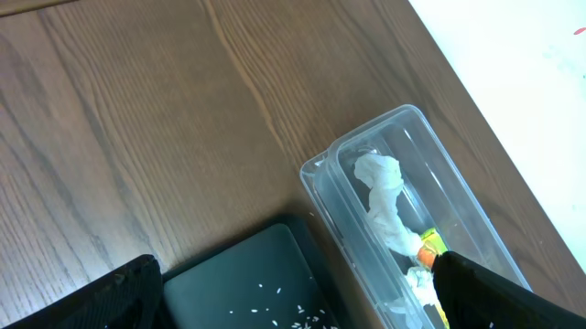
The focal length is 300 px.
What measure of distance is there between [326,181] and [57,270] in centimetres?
31.0

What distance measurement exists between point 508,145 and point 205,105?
0.497m

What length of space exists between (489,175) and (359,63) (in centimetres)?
28.3

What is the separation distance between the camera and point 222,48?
0.418 m

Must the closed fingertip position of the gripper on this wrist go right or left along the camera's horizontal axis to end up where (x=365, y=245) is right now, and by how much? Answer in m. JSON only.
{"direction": "right", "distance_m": 0.089}

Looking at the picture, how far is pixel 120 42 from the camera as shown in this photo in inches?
15.02

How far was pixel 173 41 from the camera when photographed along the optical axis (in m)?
0.401

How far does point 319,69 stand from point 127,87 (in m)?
0.264

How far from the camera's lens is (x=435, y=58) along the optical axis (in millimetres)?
523

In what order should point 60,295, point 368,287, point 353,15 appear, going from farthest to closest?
1. point 353,15
2. point 368,287
3. point 60,295

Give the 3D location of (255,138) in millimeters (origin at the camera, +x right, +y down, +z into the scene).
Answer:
(-52, -36, 396)

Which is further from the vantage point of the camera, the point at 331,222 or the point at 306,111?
the point at 306,111

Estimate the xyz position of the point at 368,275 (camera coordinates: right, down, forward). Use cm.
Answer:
(9.3, 14.0, 37.7)

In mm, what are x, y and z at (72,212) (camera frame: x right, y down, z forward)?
(-241, 51, 319)

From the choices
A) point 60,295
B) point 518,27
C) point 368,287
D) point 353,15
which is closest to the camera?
point 60,295

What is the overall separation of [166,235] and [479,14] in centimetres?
54.5

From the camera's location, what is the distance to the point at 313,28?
470mm

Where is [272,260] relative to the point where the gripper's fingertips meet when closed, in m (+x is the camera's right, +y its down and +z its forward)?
(-0.027, 0.080, 0.263)

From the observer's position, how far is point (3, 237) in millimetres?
298

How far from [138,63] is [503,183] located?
22.90 inches

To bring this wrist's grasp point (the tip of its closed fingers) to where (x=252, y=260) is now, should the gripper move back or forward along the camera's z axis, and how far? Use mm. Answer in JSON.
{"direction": "forward", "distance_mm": 256}

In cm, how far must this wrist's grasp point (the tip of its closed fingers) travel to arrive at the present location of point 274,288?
28.0

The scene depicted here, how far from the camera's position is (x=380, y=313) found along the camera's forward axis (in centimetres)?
37.6

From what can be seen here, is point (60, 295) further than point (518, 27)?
No

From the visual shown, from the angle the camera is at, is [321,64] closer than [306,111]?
No

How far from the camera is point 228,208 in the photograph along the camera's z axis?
36.4 centimetres

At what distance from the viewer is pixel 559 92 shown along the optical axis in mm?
409
